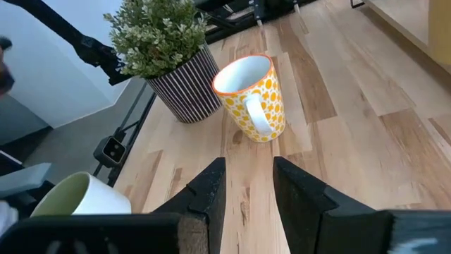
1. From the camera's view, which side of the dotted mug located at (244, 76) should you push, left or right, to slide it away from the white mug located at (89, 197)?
Left.
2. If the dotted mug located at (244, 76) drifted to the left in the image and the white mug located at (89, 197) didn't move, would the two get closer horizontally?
Yes.
